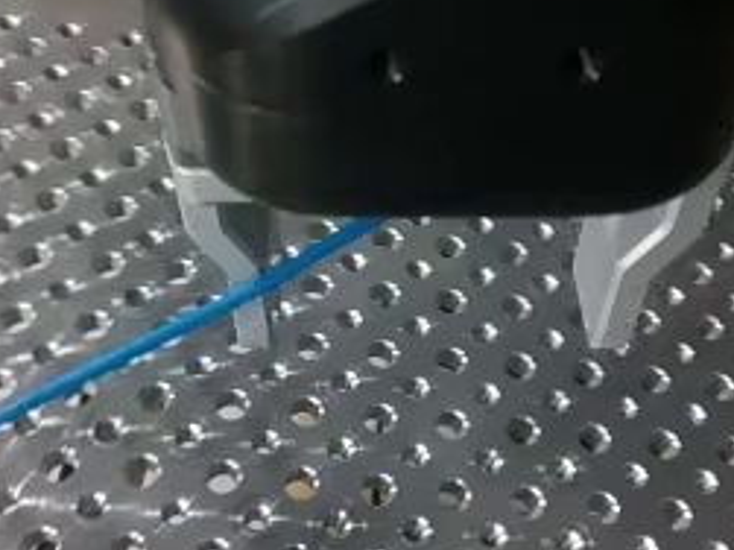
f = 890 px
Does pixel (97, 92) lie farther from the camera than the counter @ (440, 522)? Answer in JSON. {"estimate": true}
